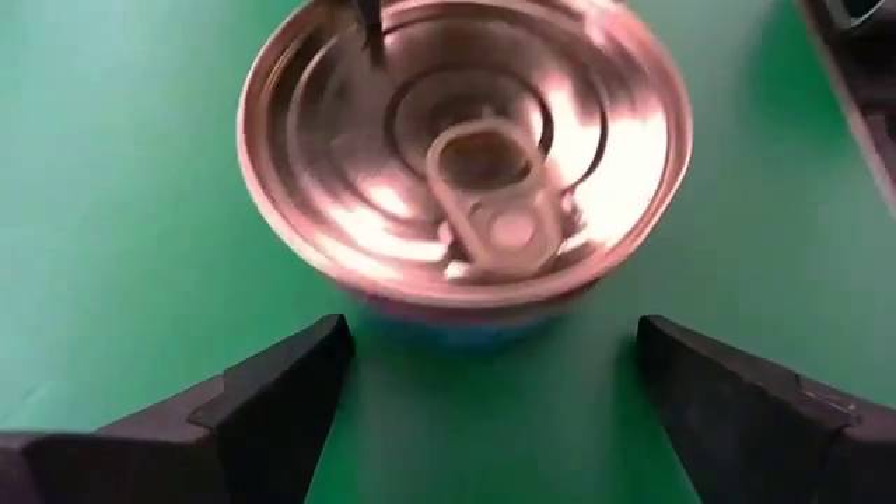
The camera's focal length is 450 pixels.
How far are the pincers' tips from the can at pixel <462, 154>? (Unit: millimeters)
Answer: 45 mm
